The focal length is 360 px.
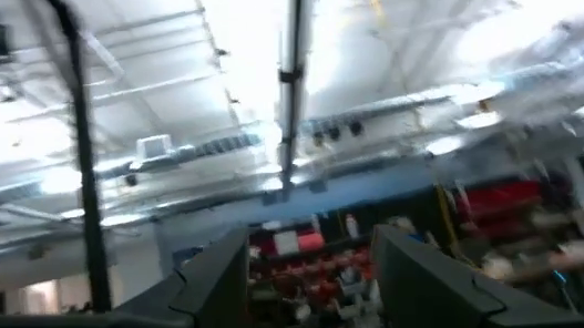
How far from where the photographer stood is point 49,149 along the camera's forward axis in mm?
2903

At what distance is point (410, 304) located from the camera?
81 millimetres

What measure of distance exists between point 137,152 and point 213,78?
1.255m

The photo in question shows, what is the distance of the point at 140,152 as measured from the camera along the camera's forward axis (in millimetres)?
3364

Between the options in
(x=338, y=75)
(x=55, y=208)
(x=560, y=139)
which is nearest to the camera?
(x=338, y=75)

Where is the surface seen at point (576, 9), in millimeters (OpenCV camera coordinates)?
(2188, -1187, 2898)

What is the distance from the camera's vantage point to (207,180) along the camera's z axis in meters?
4.204

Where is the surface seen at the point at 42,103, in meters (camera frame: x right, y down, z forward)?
(-1.761, -0.426, 2.445)

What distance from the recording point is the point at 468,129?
4157mm

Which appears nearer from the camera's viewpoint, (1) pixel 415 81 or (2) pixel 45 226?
(1) pixel 415 81

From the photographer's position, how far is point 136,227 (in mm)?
4600

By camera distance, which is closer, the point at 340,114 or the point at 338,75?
the point at 338,75

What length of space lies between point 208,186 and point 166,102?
1.581 meters

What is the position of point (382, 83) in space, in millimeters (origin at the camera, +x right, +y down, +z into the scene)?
(813, -720, 3303)

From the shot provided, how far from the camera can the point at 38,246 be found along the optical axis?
417.4 cm

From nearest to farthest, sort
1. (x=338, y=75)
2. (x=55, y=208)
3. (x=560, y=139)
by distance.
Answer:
(x=338, y=75), (x=55, y=208), (x=560, y=139)

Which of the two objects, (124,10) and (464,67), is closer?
(124,10)

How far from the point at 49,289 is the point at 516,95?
558.7cm

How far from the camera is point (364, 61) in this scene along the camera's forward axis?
2.959m

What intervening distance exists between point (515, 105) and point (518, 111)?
101mm

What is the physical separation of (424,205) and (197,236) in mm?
2699

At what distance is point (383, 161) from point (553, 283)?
2066 mm

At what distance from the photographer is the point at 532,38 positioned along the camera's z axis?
312.9cm
